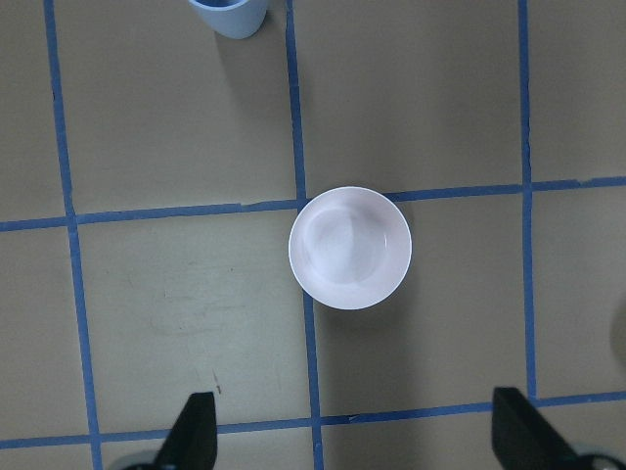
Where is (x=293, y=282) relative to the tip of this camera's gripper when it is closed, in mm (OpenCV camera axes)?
(-36, -9, 326)

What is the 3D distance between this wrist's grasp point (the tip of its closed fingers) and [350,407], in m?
0.365

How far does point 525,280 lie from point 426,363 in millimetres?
141

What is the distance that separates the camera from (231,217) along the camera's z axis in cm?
47.9

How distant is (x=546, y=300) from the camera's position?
0.496 m

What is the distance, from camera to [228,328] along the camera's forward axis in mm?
489

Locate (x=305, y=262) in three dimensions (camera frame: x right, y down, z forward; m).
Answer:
(-0.010, 0.027, 0.478)

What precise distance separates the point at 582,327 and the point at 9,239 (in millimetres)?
624

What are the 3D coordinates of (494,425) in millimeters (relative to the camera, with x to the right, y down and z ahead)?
(57, 60, 145)

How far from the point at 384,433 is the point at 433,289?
0.169m

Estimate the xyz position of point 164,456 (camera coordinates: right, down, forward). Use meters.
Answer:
(-0.037, 0.054, 0.112)

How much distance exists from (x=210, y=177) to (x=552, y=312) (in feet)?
1.304

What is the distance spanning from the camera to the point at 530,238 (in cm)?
49.0

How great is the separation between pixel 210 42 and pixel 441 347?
0.404m

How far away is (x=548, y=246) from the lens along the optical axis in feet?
1.612

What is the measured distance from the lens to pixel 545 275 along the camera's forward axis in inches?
19.45

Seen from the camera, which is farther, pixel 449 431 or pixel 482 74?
pixel 449 431

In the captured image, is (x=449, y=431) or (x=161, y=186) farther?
(x=449, y=431)

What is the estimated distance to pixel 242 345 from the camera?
491 mm

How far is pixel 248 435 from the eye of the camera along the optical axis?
0.499 m

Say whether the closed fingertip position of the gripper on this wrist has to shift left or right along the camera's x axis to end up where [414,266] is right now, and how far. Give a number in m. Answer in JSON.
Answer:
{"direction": "right", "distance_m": 0.094}

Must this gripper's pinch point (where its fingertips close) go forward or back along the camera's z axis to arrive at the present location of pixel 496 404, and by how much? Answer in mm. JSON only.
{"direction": "back", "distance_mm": 18}

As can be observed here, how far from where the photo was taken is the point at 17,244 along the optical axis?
0.474 meters

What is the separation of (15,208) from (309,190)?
30.7 cm
